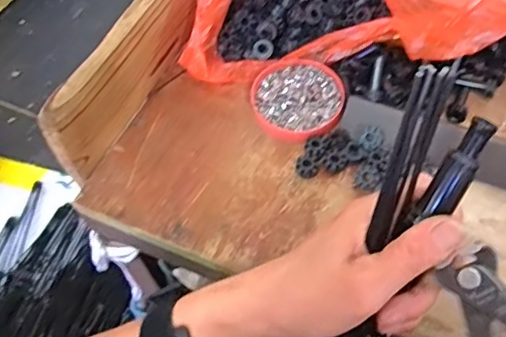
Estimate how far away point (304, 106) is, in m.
0.463
